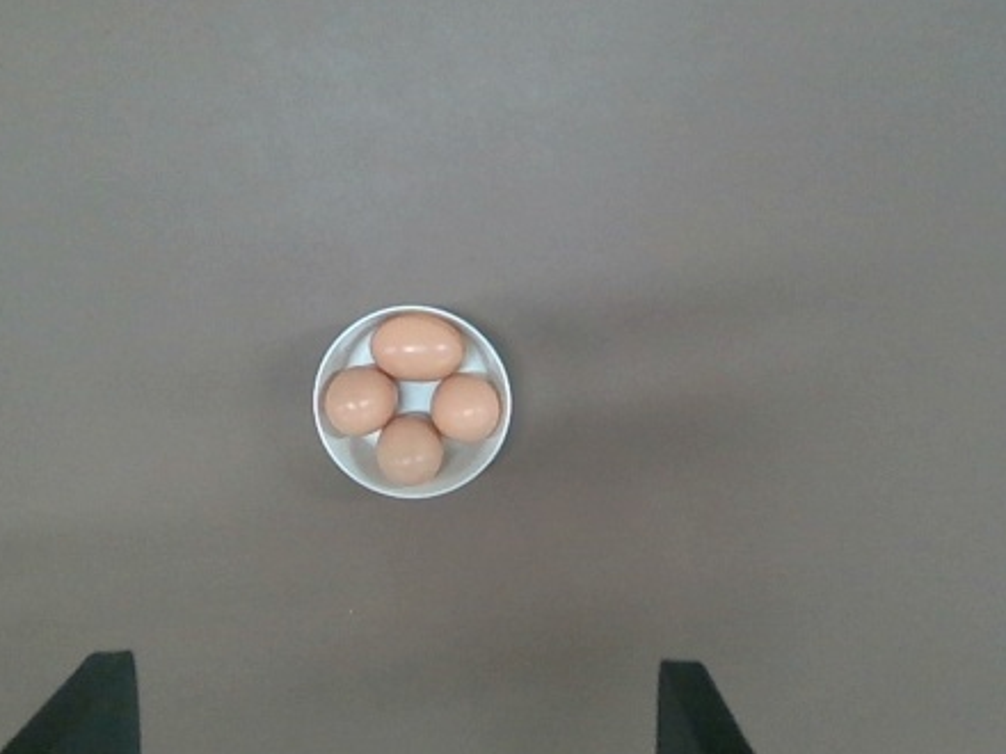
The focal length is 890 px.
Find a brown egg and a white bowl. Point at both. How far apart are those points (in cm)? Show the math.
Brown egg: at (410, 451), depth ≈ 52.8 cm
White bowl: at (355, 455), depth ≈ 54.8 cm
Offset in the image plane ≈ 3.5 cm
Depth offset = 54.8 - 52.8 = 2.0 cm
Total distance = √(offset in the image plane² + depth offset²) = √(3.5² + 2.0²) = 4.0 cm
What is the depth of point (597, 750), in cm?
61.7
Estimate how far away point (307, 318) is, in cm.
57.0
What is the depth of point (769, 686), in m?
0.604
